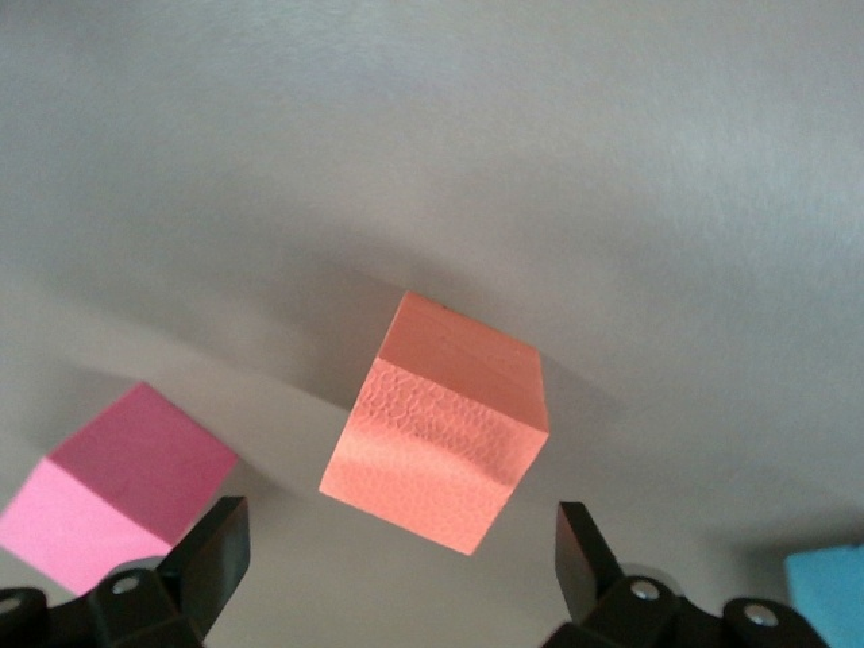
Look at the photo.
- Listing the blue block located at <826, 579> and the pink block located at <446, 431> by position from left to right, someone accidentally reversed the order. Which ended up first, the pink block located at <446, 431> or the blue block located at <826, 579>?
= the blue block
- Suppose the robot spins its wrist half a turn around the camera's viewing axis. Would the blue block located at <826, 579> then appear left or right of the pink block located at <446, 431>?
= left
